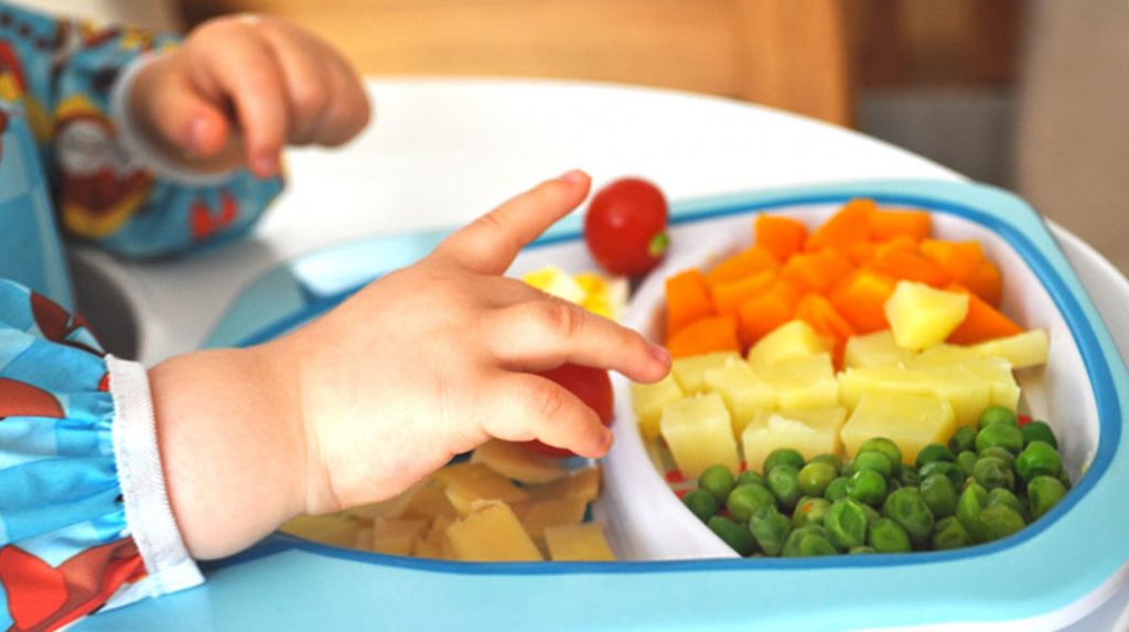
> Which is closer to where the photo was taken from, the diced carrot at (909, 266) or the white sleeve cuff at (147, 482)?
Looks like the white sleeve cuff.
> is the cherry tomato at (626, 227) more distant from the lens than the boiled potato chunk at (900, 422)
Yes
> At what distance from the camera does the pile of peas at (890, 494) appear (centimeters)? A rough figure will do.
Roughly 40 cm from the viewpoint.
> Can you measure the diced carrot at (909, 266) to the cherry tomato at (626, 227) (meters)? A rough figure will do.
Straight line: 0.08 m.
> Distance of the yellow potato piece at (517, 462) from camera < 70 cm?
Yes
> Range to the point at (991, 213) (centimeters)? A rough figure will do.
Estimated at 49 cm.
